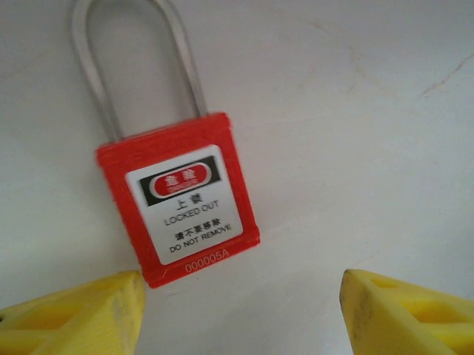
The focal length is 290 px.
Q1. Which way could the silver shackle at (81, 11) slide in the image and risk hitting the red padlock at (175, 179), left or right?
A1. right

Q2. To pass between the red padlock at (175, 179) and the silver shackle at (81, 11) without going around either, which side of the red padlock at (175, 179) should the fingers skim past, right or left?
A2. left

